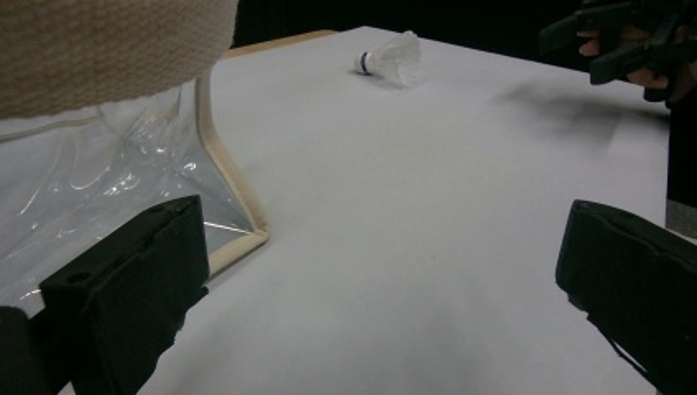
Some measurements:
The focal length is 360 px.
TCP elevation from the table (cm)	7.4
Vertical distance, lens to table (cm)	14.8
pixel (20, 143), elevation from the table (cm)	0.0
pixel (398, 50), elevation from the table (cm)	3.3
